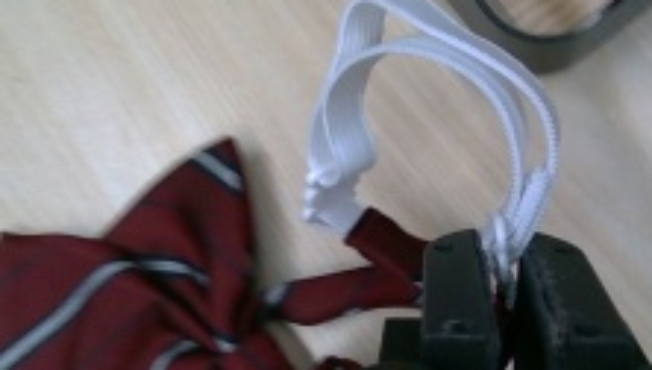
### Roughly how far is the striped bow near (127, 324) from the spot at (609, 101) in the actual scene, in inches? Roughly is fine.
6 inches

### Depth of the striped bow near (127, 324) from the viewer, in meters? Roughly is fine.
0.20 meters

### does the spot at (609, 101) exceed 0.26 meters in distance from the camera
no

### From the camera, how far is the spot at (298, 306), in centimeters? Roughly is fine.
19 centimeters

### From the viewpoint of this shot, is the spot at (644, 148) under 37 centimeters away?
yes

